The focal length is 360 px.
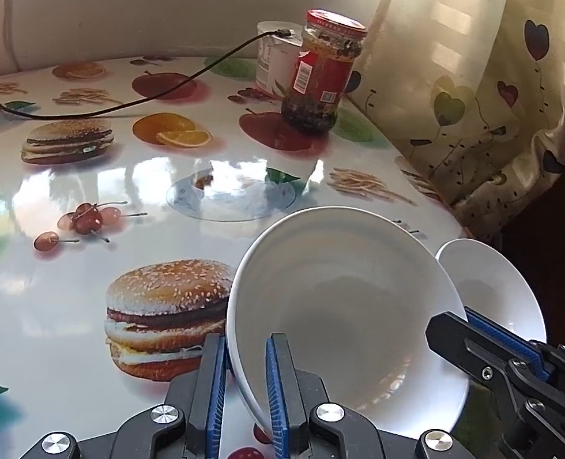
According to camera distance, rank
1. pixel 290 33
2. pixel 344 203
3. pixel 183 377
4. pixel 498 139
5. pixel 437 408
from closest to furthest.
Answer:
pixel 183 377 → pixel 437 408 → pixel 344 203 → pixel 290 33 → pixel 498 139

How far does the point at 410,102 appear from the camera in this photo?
0.492 m

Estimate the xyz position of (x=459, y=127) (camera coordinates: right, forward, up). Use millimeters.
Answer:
(272, 477, 158)

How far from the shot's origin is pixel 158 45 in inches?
17.83

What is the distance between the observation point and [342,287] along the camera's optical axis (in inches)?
6.28

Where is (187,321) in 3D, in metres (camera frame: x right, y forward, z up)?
(-0.057, 0.203, -0.055)

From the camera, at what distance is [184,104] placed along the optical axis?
0.375 metres

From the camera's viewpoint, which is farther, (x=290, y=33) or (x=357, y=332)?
(x=290, y=33)

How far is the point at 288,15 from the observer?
1.618 ft

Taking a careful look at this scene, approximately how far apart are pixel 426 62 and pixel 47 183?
501 mm

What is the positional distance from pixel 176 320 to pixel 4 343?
4.35 inches

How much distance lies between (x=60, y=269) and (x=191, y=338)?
100 millimetres

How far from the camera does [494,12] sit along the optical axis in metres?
0.358

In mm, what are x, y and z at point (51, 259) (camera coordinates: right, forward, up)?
(-155, 201, -18)

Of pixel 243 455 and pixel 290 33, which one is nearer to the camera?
pixel 243 455

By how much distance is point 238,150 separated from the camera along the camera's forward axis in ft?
1.103

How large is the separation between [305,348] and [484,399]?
18.0cm

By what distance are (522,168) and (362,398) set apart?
0.546 meters

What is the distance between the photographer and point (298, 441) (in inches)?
2.70

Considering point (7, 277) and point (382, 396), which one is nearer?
point (382, 396)

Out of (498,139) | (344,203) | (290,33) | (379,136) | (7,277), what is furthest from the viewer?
(498,139)

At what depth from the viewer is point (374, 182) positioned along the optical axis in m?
0.359

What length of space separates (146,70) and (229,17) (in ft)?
0.507
